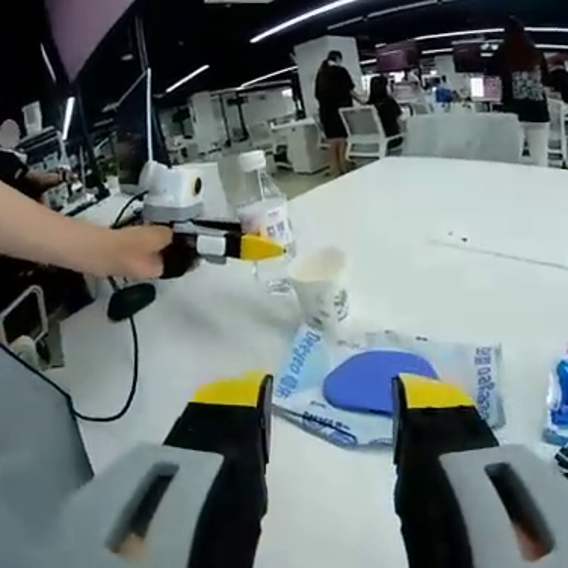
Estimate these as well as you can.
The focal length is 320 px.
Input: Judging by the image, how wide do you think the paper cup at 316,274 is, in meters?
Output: Approx. 0.052 m.
